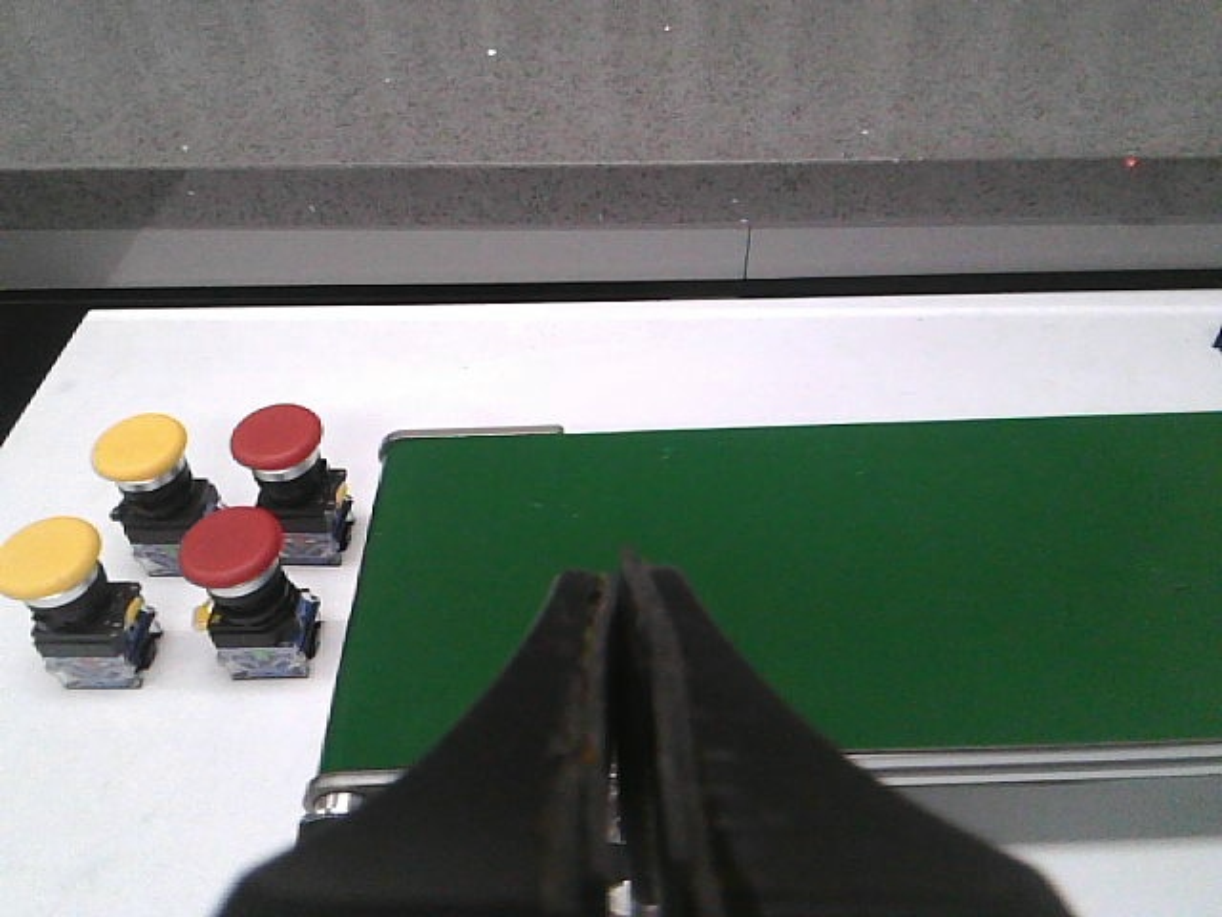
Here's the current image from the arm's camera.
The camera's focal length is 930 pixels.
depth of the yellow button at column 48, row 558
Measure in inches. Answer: It's roughly 13.8 in from the lens.
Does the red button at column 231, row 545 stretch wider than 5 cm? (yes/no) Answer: no
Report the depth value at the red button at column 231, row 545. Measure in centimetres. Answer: The camera is 35.5 cm from the red button at column 231, row 545.
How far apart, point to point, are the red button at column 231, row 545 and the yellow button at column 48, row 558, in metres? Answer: That's roughly 0.066 m.
